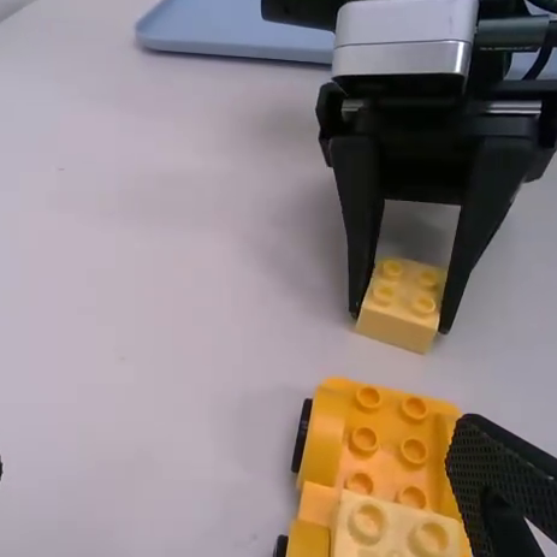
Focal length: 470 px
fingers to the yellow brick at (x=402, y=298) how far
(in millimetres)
137 mm
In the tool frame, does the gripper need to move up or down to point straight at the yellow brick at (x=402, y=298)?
down
